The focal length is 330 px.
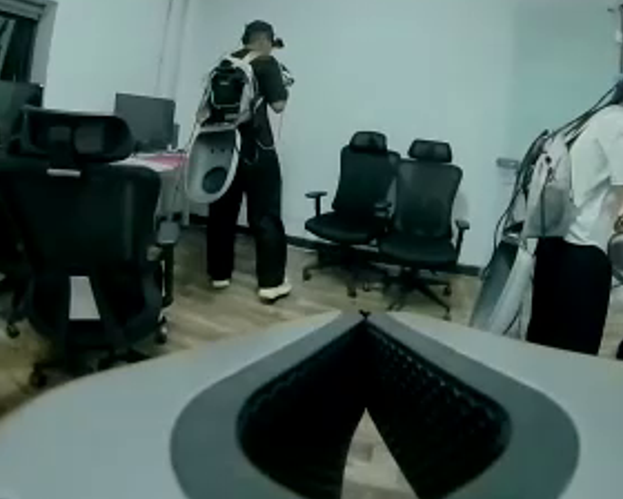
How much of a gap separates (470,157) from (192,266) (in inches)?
92.56

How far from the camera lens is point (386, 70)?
7.885ft

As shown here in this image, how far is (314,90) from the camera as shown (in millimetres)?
2662

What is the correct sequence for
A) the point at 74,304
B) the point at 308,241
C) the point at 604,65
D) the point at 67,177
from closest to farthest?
the point at 67,177, the point at 74,304, the point at 604,65, the point at 308,241

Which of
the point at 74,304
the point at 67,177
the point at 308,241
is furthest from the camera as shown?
the point at 308,241

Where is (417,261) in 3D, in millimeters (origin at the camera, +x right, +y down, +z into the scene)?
(657, 95, 2086)

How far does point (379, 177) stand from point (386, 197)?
173mm

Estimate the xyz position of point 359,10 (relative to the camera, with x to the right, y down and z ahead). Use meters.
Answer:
(0.351, -1.987, 2.303)

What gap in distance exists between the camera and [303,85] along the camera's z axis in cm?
268.0

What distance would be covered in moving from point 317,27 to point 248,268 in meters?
2.117

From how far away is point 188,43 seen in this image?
111.40 inches

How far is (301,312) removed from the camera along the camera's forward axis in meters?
2.208

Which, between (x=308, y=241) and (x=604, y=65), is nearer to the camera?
(x=604, y=65)

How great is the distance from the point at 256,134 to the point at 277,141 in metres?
1.019

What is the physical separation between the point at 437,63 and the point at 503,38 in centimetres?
59.5

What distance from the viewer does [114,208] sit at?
3.179ft

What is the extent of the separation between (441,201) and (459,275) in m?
0.720

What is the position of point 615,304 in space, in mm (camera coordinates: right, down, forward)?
(2441, 632, 2194)

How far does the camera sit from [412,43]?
2254mm

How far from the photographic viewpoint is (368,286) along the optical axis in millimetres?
2579

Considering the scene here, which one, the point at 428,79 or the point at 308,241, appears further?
the point at 308,241

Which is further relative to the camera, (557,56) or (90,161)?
(557,56)

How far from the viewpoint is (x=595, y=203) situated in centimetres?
89.0
